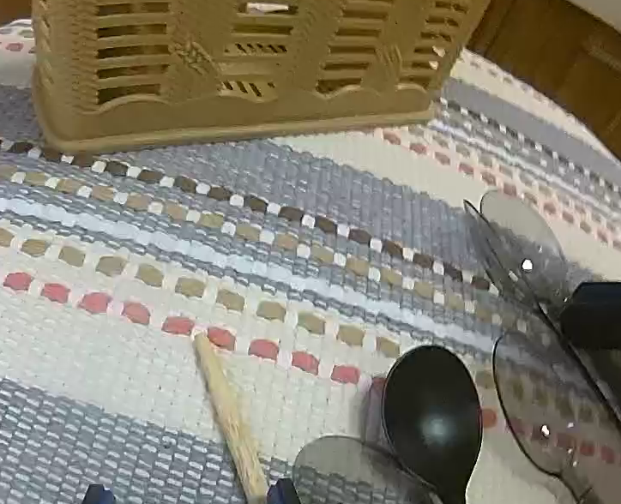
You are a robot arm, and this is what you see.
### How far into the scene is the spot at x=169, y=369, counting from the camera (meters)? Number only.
0.140

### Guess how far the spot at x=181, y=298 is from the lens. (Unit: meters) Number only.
0.155

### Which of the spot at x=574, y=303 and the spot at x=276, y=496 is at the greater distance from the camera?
spot at x=574, y=303

